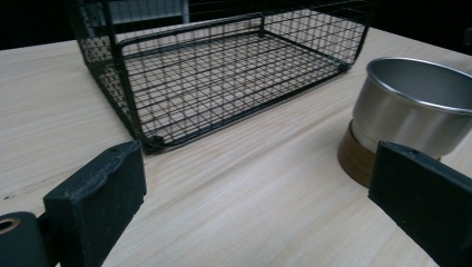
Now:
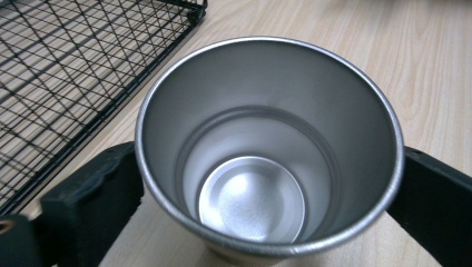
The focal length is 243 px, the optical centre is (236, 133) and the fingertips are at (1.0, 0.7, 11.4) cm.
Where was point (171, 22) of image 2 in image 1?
[323, 69]
